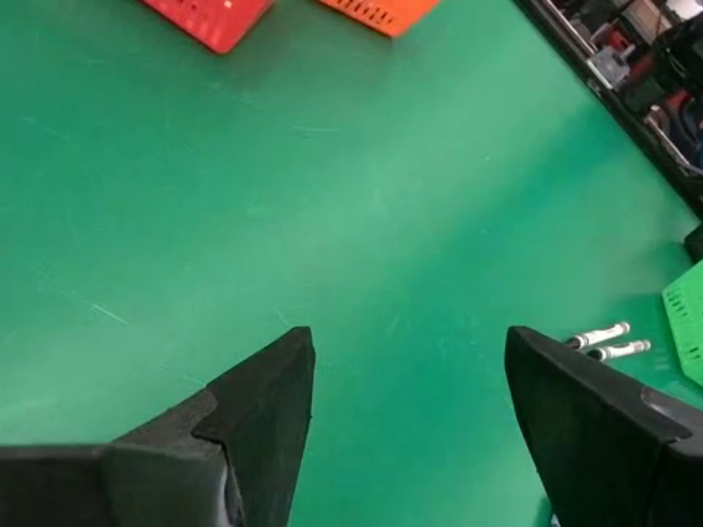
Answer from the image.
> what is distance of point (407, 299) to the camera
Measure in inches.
9.4 in
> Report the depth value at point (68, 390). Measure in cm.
13.8 cm
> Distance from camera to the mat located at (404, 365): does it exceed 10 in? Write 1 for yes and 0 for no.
0
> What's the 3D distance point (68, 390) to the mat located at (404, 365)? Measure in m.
0.132 m
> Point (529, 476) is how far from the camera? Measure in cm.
22.5 cm
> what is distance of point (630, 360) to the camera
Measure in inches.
13.2 in
